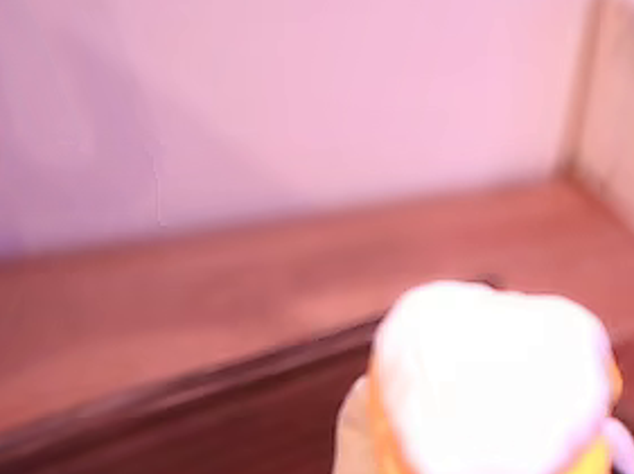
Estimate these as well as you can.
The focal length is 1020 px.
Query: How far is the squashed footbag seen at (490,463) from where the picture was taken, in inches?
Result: 3.5 in
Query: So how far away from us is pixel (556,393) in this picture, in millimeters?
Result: 94 mm
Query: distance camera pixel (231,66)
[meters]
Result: 0.564 m
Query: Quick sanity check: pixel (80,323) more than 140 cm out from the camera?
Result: no
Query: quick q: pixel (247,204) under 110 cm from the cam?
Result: yes
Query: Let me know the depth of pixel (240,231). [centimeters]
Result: 65.1 cm
